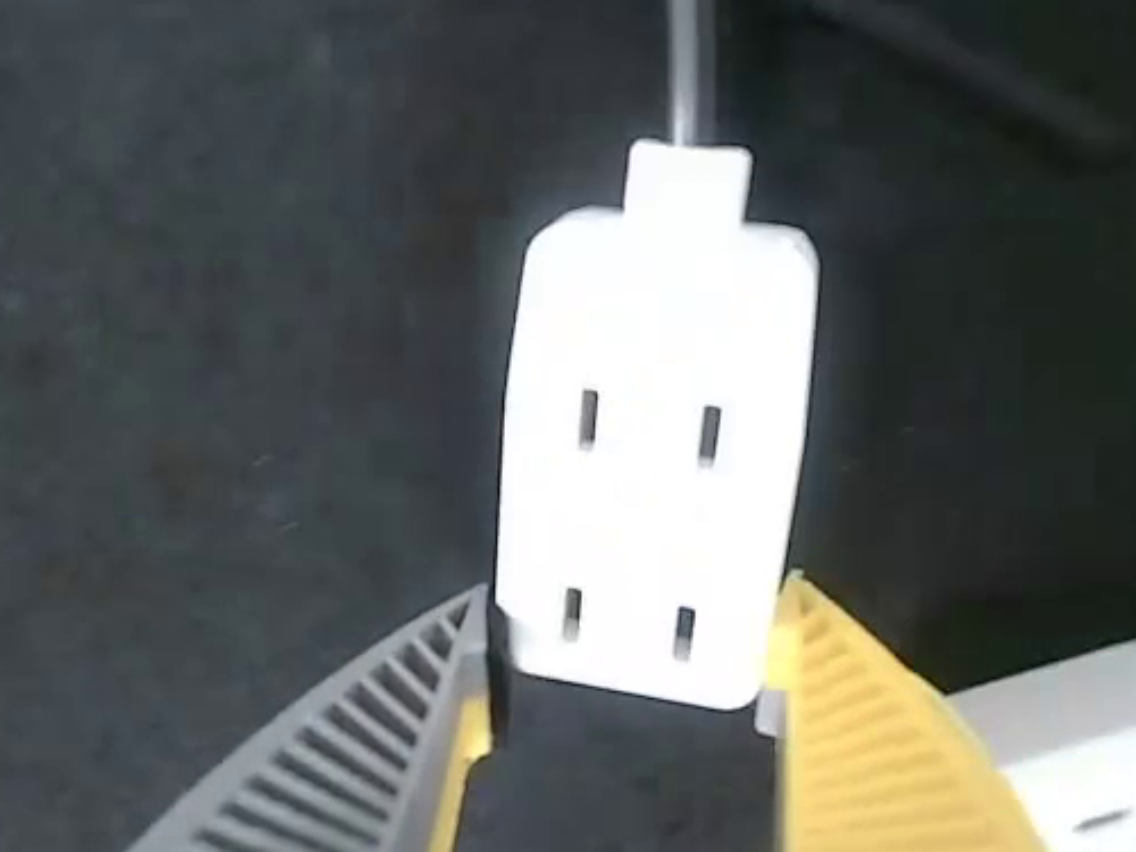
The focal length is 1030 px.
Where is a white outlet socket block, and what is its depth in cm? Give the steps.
Position in the image: (655, 430)
Edges: (622, 692), (686, 149)
Span in the image = √((686 - 622)² + (692 - 149)²) = 547 px
True span ≈ 5.7 cm
Depth = focal length · true span / span in the image = 1030 · 5.7 / 547 = 10.7 cm
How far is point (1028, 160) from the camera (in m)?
0.109
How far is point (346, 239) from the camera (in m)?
0.116
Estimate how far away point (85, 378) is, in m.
0.123
